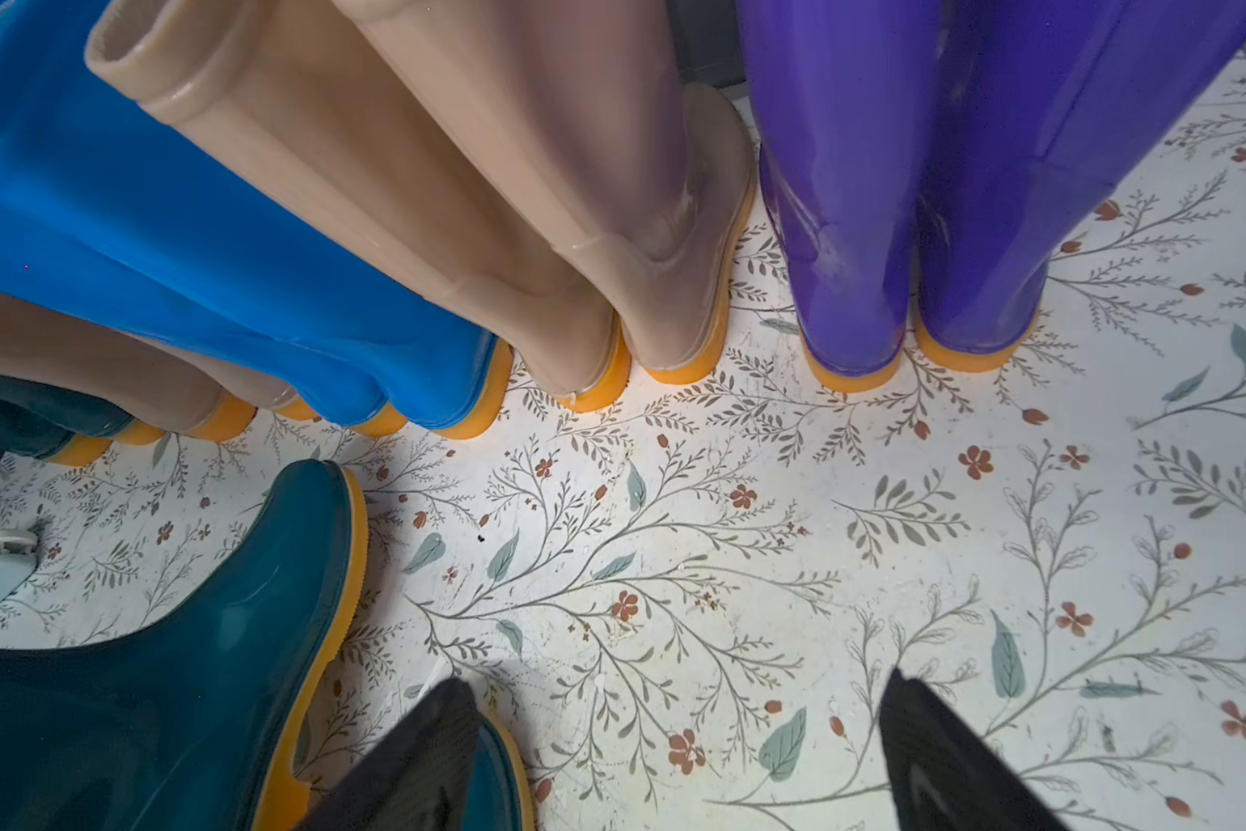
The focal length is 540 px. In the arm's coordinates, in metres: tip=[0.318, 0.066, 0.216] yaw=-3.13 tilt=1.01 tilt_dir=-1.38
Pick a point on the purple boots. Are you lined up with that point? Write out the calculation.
Purple boots: at (900, 174)
Where the gripper would land, going straight down: (800, 726)
Error right in the picture: about 0.063 m
Error up in the picture: about 0.147 m
Picture right, in the arm's axes = (cos(yaw), sin(yaw)) = (cos(-3.13), sin(-3.13)) = (-1.000, -0.012)
Picture up, in the arm's axes = (-sin(yaw), cos(yaw)) = (0.012, -1.000)
Move = error right * picture right + error up * picture up = 0.063 * (-1.000, -0.012) + 0.147 * (0.012, -1.000) = (-0.061, -0.148) m
Goal = tip + move = (0.318, 0.066) + (-0.061, -0.148) = (0.257, -0.082) m
Length of the move = sqrt((-0.061)^2 + (-0.148)^2) = 0.160 m
Lined up (within 0.02 m)? 0.160 >= 0.02, so no
